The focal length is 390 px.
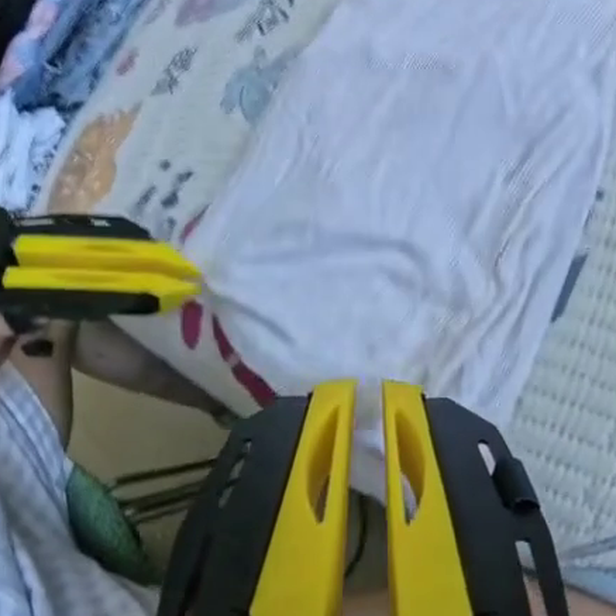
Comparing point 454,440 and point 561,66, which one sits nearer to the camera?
point 454,440

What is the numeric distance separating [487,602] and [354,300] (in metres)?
0.163

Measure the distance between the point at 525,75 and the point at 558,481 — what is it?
0.213m

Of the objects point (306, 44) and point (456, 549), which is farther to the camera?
point (306, 44)

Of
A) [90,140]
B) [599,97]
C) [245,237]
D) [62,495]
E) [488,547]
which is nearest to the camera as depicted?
[488,547]

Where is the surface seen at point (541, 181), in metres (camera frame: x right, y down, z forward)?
(0.109, -0.066, 0.167)

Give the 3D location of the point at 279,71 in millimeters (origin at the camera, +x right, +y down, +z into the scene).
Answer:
(-27, -187, 291)

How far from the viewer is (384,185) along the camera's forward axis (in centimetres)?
21.2

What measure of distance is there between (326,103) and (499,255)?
160 millimetres

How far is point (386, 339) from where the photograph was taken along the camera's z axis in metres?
0.187

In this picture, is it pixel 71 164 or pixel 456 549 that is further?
pixel 71 164

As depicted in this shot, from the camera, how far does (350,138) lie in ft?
0.770

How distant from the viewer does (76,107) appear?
550mm

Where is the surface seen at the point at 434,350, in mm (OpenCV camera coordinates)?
(58, 18, 173)

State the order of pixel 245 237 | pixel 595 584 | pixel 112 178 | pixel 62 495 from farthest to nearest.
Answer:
1. pixel 112 178
2. pixel 62 495
3. pixel 245 237
4. pixel 595 584

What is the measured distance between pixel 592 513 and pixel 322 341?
0.501 ft

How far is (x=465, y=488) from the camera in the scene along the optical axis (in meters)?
0.071

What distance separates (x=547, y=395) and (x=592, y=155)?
0.396ft

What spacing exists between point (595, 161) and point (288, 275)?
17.2 cm

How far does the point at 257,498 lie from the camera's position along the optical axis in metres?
0.075

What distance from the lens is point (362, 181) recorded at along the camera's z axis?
0.720ft

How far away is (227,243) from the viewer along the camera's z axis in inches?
10.14

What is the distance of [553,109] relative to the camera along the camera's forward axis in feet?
0.566
